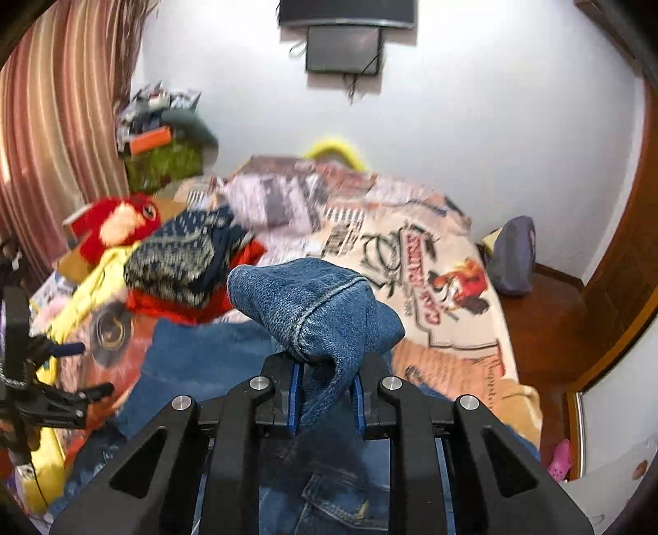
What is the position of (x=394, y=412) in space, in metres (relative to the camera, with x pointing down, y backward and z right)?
(0.041, -0.065, 0.022)

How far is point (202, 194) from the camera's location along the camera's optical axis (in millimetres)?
995

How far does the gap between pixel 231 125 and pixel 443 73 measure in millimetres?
1345

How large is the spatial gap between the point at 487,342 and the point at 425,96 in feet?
4.108

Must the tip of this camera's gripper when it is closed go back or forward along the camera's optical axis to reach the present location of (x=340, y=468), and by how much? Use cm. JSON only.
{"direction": "forward", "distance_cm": 8.1}

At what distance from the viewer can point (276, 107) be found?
4.210 ft

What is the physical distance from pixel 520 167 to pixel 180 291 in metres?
1.666

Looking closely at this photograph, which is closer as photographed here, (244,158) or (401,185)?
(401,185)

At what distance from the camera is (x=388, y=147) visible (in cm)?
126.7

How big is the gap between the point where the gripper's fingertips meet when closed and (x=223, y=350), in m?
0.252

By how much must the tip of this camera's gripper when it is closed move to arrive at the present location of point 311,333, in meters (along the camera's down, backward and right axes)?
(-0.016, 0.046, -0.004)

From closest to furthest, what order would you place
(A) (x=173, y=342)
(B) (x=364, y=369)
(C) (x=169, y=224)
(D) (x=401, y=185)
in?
(B) (x=364, y=369) < (A) (x=173, y=342) < (C) (x=169, y=224) < (D) (x=401, y=185)

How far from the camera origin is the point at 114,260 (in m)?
0.464

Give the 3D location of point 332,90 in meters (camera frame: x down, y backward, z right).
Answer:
(-1.009, -1.138, 0.063)

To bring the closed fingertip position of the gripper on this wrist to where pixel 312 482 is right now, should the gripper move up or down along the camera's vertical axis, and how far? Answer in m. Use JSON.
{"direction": "down", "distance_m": 0.176}

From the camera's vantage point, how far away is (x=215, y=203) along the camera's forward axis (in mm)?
611

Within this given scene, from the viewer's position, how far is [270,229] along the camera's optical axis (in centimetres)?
62.4

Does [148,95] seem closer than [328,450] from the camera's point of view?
No

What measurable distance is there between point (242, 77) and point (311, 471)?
1.800 meters

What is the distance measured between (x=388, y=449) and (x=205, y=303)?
35.5 cm

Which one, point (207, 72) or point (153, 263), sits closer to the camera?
point (153, 263)

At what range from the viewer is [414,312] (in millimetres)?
416

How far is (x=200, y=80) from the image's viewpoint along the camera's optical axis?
48.23 inches

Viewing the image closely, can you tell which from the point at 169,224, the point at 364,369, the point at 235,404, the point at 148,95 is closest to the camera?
the point at 235,404

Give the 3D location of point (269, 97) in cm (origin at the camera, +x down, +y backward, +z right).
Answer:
(-106.1, -124.5, -30.7)

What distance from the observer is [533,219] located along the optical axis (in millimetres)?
1178

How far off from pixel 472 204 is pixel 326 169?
1.055m
